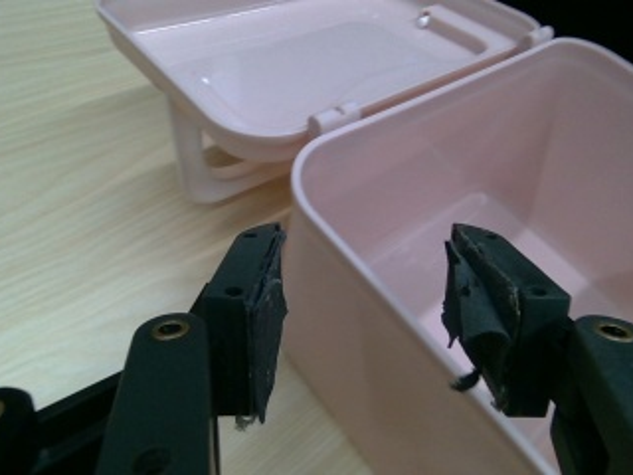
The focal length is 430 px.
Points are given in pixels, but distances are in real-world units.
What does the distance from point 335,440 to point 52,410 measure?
0.177m

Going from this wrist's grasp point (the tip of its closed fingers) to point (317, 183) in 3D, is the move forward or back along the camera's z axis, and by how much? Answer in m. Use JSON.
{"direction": "forward", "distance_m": 0.059}

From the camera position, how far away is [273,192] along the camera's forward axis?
0.302 meters

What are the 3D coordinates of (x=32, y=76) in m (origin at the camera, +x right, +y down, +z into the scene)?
(-0.215, -0.122, 0.331)

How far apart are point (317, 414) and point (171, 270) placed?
0.118 metres

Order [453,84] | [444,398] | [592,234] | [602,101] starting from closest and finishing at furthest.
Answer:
1. [444,398]
2. [453,84]
3. [602,101]
4. [592,234]

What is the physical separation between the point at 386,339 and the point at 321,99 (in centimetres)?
14.0

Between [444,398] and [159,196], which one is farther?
[159,196]

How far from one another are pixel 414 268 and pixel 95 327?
19.1 centimetres

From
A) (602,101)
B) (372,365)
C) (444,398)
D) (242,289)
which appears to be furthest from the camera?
(602,101)

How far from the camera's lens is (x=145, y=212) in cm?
27.6

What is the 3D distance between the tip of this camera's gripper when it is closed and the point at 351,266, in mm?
19

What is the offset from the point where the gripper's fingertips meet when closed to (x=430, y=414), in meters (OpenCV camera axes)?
(0.023, 0.049, 0.022)

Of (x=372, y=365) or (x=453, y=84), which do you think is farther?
(x=453, y=84)

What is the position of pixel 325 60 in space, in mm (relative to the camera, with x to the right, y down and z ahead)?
(5, -105, 254)

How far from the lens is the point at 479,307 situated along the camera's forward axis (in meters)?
0.085

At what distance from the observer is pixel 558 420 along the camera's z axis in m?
0.073

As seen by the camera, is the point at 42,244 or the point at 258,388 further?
the point at 42,244

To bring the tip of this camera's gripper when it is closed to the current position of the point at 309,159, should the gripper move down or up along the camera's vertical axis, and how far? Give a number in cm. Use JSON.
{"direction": "up", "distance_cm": 3.6}

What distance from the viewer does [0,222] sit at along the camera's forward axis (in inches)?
10.11

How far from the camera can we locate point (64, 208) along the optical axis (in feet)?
0.881

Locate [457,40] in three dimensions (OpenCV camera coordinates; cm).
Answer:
(9.2, -12.8, 27.5)

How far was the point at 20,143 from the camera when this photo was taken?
0.292m

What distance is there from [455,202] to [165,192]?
206 millimetres

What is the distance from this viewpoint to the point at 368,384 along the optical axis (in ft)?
0.539

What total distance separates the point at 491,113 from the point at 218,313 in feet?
0.720

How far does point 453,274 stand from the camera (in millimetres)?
96
